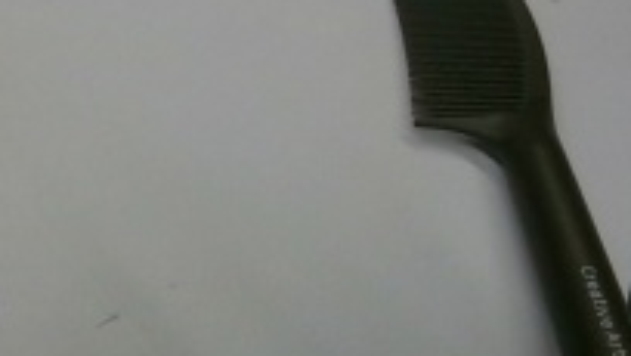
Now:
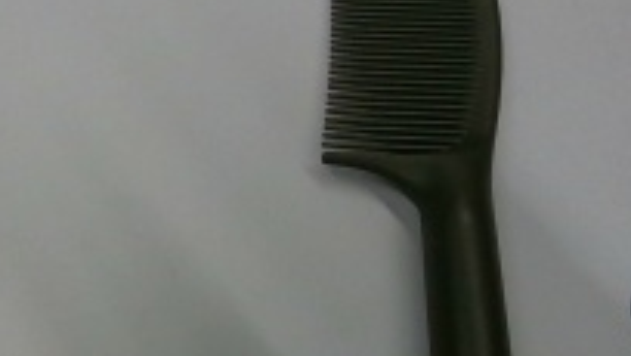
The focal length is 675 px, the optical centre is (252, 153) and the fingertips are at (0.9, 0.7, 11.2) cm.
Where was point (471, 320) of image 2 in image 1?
[563, 219]
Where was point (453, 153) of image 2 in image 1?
[519, 111]
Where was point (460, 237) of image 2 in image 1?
[539, 164]
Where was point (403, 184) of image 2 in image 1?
[481, 137]
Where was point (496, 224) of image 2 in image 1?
[568, 159]
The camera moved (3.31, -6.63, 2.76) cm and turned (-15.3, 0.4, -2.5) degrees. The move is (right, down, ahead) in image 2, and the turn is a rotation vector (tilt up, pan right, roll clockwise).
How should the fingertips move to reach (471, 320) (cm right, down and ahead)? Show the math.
In image 1: (563, 219)
Lens distortion: small
Without the rotation = (563, 219) rotated by (15.3, -0.4, 2.5) degrees = (560, 51)
Shift in y = 51 - 320 = -269 px
Pixels from centre = 51 - 153 = -102 px
Depth = (focal length × move down - pixels from centre × move ahead) / shift = (675 × (-6.63) - (-102) × 2.76) / (-269) = (-4475.25 - (-281.52)) / (-269) = -4193.73 / (-269) = 15.6 cm
Right of the camera = (x - centre x) × depth / focal length = (471 - 252) × 15.6 / 675 = 5.1 cm
Down from the camera = (y - centre y) × depth / focal length = (320 - 153) × 15.6 / 675 = 3.9 cm
Offset = (right, down, depth) - fingertips = (5.1, 3.9, 15.6) - (0.9, 0.7, 11.2) = (4.2, 3.2, 4.4) cm
If I closed now, would that point be between the fingertips? no
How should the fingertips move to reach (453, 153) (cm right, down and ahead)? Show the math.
In image 1: (519, 111)
Lens distortion: small
Without the rotation = (519, 111) rotated by (15.3, -0.4, 2.5) degrees = (533, -65)
Shift in y = -65 - 153 = -218 px
Pixels from centre = -65 - 153 = -218 px
Depth = (focal length × move down - pixels from centre × move ahead) / shift = (675 × (-6.63) - (-218) × 2.76) / (-218) = (-4475.25 - (-601.68)) / (-218) = -3873.57 / (-218) = 17.8 cm
Right of the camera = (x - centre x) × depth / focal length = (453 - 252) × 17.8 / 675 = 5.3 cm
Down from the camera = (y - centre y) × depth / focal length = (153 - 153) × 17.8 / 675 = 0.0 cm
Offset = (right, down, depth) - fingertips = (5.3, 0.0, 17.8) - (0.9, 0.7, 11.2) = (4.4, -0.7, 6.6) cm
If I closed now, would that point be between the fingertips? no
